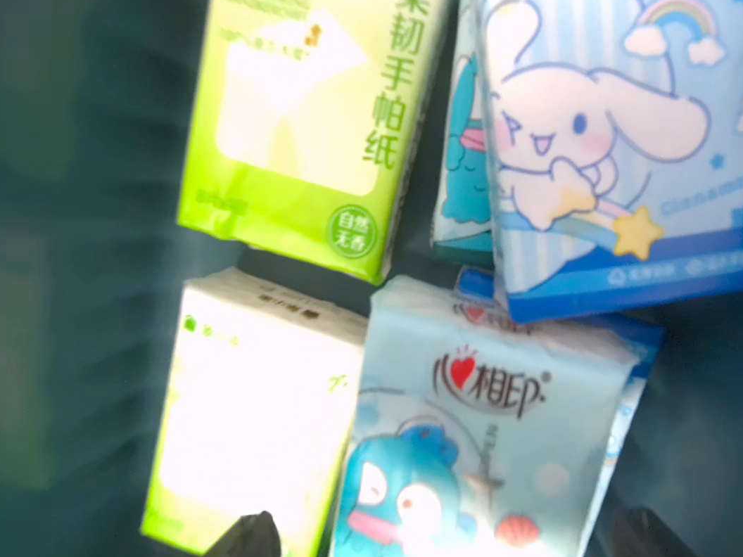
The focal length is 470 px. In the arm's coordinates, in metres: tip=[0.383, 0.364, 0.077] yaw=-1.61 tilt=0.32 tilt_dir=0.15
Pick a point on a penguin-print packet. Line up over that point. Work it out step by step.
Penguin-print packet: pixel (474, 464)
Where the gripper would land: (438, 528)
Gap right in the image ≈ 0.007 m
Gap up in the image ≈ 0.014 m
Image right, in the arm's axes = (cos(yaw), sin(yaw)) = (cos(-1.61), sin(-1.61)) = (-0.039, -0.999)
Image up, in the arm's axes = (-sin(yaw), cos(yaw)) = (0.999, -0.039)
Move = gap right · image right + gap up · image up = 0.007 · (-0.039, -0.999) + 0.014 · (0.999, -0.039) = (0.014, -0.008) m
Target = tip + move = (0.383, 0.364) + (0.014, -0.008) = (0.397, 0.356) m
Length of the move = √(0.014² + (-0.008)²) = 0.016 m
Lined up already (within 0.02 m)? 0.016 < 0.02, so yes
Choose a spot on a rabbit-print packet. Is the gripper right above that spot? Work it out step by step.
Rabbit-print packet: pixel (627, 98)
Where the gripper would land: (438, 528)
Gap right in the image ≈ 0.034 m
Gap up in the image ≈ 0.082 m
Image right, in the arm's axes = (cos(yaw), sin(yaw)) = (cos(-1.61), sin(-1.61)) = (-0.039, -0.999)
Image up, in the arm's axes = (-sin(yaw), cos(yaw)) = (0.999, -0.039)
Move = gap right · image right + gap up · image up = 0.034 · (-0.039, -0.999) + 0.082 · (0.999, -0.039) = (0.081, -0.037) m
Target = tip + move = (0.383, 0.364) + (0.081, -0.037) = (0.464, 0.327) m
Length of the move = √(0.081² + (-0.037)²) = 0.089 m
Lined up (within 0.02 m)? 0.089 ≥ 0.02, so no
